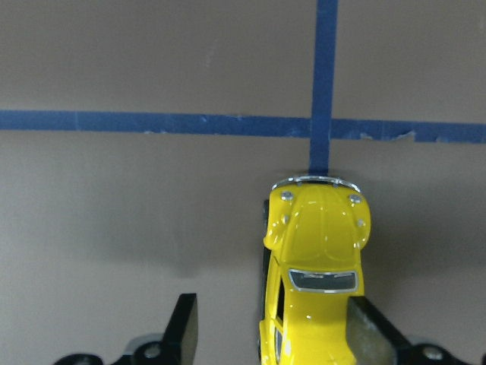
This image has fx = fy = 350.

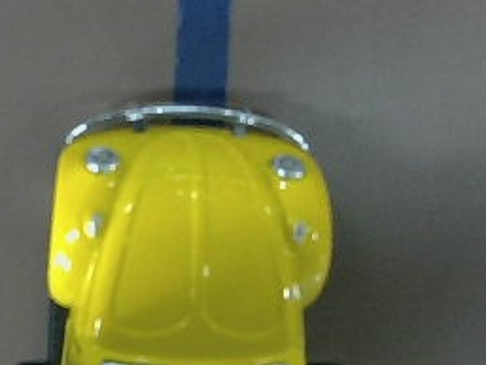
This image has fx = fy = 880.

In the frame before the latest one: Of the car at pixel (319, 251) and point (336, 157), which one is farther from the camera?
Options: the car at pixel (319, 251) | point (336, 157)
point (336, 157)

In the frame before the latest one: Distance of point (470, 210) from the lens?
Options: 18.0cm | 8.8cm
18.0cm

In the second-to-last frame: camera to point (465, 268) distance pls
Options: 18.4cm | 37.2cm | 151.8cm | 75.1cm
18.4cm

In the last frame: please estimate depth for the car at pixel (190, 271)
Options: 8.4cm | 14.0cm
14.0cm

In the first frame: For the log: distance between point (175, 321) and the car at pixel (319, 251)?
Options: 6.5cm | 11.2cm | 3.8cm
6.5cm

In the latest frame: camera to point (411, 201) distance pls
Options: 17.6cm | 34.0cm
17.6cm

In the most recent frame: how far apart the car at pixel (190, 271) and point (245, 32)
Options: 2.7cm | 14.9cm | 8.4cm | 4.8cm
4.8cm

